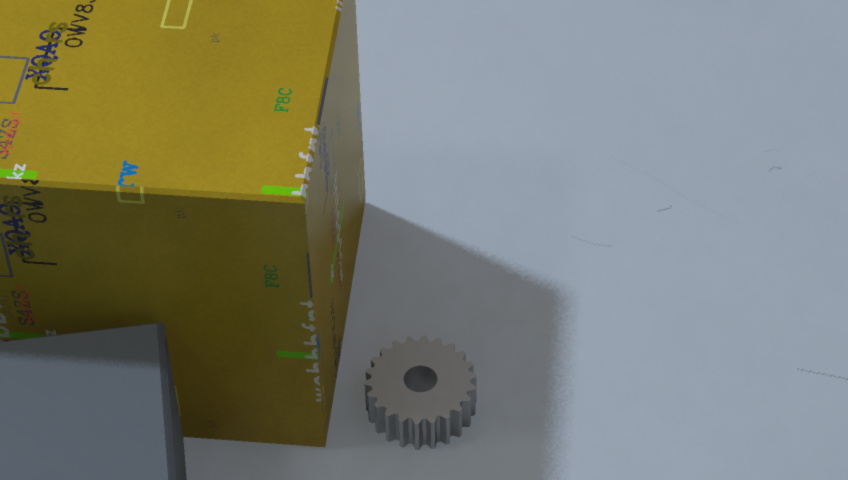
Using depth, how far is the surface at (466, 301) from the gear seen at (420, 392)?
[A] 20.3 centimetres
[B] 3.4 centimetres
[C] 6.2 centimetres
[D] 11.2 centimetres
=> B
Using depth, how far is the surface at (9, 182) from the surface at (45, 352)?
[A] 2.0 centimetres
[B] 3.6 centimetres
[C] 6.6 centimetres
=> B
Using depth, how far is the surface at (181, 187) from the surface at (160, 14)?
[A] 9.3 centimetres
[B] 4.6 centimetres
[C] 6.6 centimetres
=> B
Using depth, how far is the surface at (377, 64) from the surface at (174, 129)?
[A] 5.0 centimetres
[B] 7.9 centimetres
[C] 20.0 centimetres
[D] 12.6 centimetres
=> D
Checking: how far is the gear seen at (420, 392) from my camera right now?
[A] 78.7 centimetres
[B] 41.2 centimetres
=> B
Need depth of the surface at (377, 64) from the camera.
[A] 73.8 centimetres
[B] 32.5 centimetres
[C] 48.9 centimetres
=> C
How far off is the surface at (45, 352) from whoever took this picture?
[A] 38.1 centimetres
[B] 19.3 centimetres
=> A
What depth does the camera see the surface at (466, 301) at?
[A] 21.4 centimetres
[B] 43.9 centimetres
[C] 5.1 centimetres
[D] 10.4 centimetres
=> B
